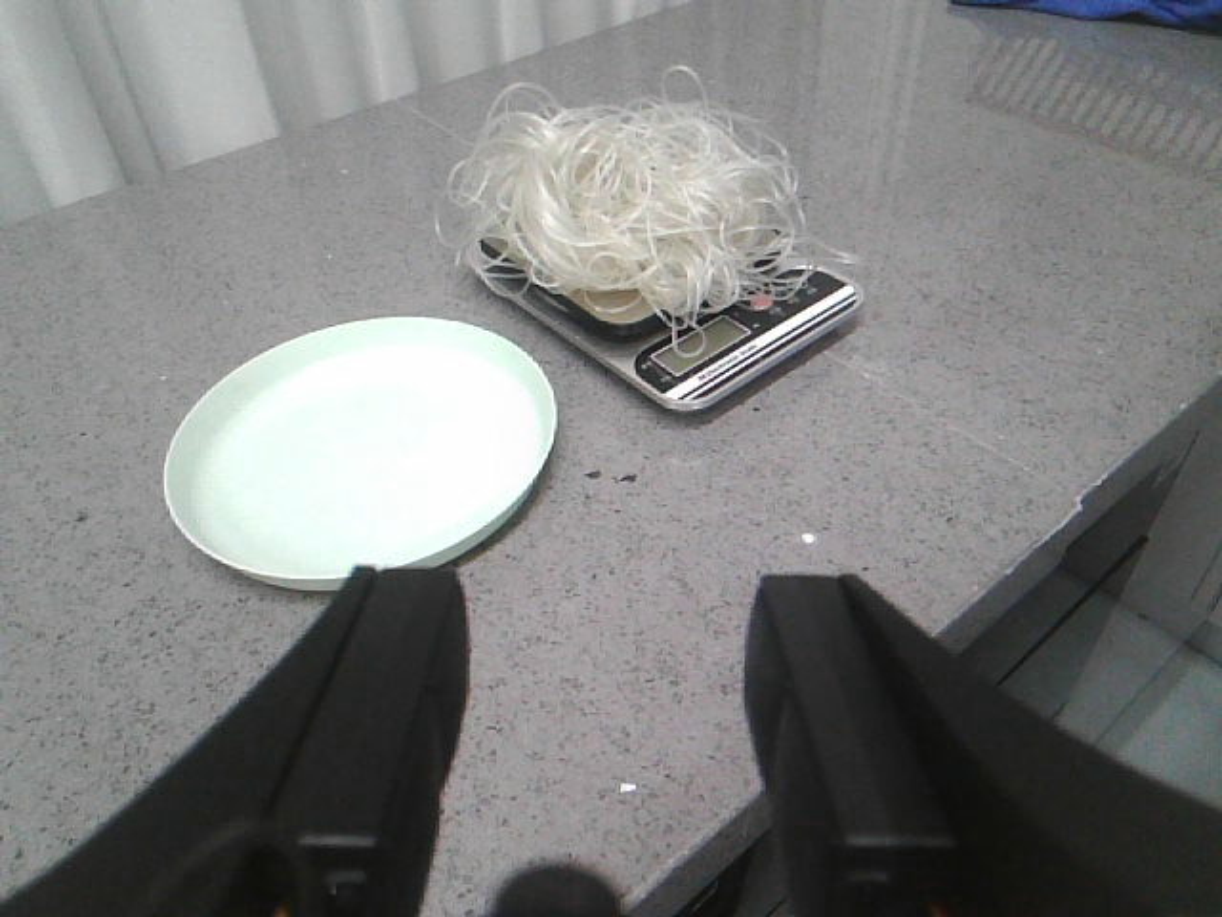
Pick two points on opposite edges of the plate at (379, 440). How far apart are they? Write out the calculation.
Real size ≈ 17.9 cm
Opposite edges: (165, 496), (554, 407)
Size in pixels = √((554 - 165)² + (496 - 407)²) = 399 px
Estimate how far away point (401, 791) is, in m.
0.080
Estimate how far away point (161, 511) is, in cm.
44.2
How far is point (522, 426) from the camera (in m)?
0.459
